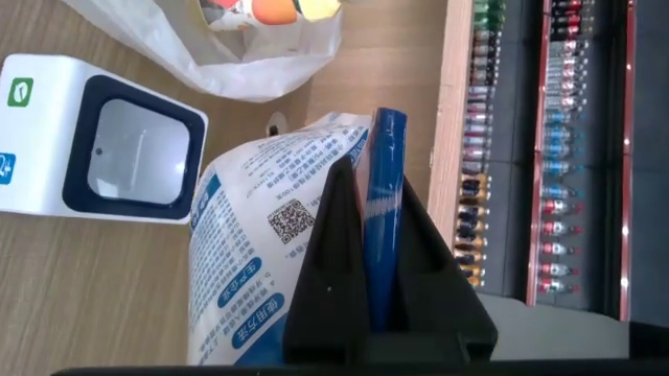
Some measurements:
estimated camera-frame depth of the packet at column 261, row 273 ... 108 millimetres
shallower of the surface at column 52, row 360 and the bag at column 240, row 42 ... the surface at column 52, row 360
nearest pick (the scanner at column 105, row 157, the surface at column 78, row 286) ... the scanner at column 105, row 157
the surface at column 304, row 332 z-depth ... 67 millimetres
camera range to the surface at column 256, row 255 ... 112 millimetres
